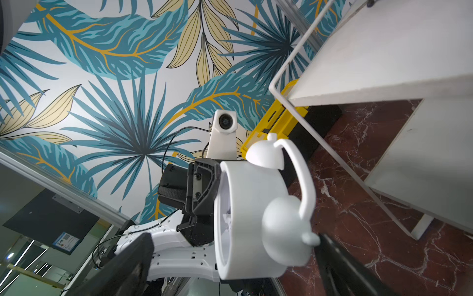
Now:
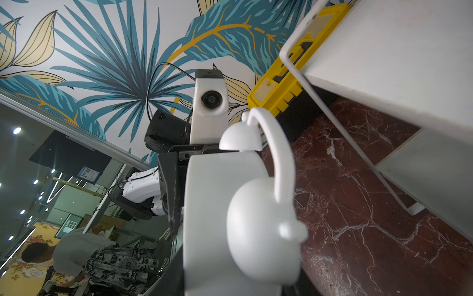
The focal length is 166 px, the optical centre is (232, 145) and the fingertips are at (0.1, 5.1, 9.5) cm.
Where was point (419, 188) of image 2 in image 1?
[413, 194]
